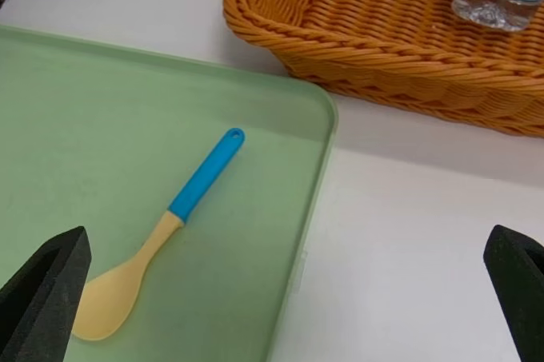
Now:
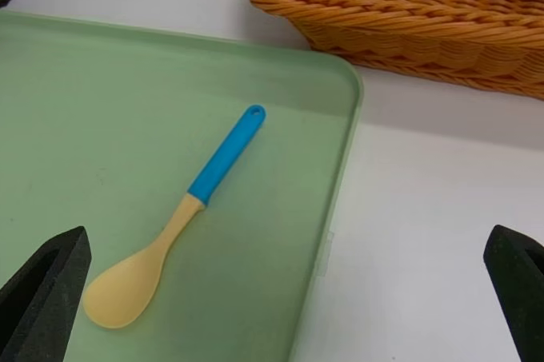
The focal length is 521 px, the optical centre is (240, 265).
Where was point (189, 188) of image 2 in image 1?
[169, 206]
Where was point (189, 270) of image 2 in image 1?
[168, 285]
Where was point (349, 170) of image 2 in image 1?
[322, 193]
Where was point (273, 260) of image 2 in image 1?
[249, 277]
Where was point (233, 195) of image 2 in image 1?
[211, 213]
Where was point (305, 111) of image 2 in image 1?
[282, 134]
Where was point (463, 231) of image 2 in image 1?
[430, 249]
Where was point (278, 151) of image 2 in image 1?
[255, 172]
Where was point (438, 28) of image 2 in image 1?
[407, 66]
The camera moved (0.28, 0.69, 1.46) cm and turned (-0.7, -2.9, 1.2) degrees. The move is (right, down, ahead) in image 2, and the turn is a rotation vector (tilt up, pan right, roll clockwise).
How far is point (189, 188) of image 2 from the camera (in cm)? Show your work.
Match in image 1: (169, 206)
Lens distortion: small
With the camera's turn undone = (169, 206) rotated by (0.7, 2.9, -1.2) degrees = (194, 201)
Disparity in y = 201 - 188 = 13 px
Pixels from centre = 201 - 265 = -64 px
Depth = (focal length * move down - pixels from centre * move ahead) / disparity = (521 * 0.69 - (-64) * 1.46) / 13 = (359.49 - (-93.44)) / 13 = 452.93 / 13 = 34.8 cm
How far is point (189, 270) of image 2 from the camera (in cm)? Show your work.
Match in image 1: (168, 285)
Lens distortion: small
With the camera's turn undone = (168, 285) rotated by (0.7, 2.9, -1.2) degrees = (195, 280)
Disparity in y = 280 - 270 = 10 px
Pixels from centre = 280 - 265 = 15 px
Depth = (focal length * move down - pixels from centre * move ahead) / disparity = (521 * 0.69 - 15 * 1.46) / 10 = (359.49 - 21.9) / 10 = 337.59 / 10 = 33.8 cm
